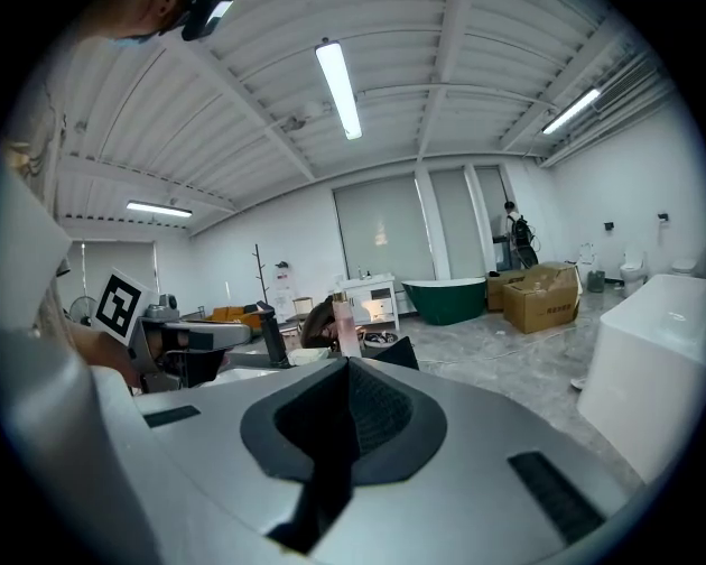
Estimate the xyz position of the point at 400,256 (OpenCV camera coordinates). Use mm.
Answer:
(856, -471, 2972)

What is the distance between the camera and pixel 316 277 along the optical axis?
122.57 inches

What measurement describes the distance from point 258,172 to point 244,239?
4.992ft

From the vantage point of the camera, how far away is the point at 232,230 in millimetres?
3309

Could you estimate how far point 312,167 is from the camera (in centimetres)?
262.1

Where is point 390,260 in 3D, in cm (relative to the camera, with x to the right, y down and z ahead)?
(67.6, -39.2, 300.5)

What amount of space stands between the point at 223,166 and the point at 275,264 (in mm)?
1966

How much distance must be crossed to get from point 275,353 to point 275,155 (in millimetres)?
2814

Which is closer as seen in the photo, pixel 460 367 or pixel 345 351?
pixel 345 351

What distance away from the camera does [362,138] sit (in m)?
2.127

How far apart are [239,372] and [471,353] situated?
6.162ft

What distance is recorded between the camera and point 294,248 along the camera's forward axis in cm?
312.9

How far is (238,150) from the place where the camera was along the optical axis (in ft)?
5.555

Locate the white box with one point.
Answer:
(652, 362)

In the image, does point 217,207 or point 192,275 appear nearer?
point 217,207

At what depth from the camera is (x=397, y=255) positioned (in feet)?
9.778

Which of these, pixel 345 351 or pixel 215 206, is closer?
pixel 345 351

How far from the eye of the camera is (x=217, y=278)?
11.382 ft
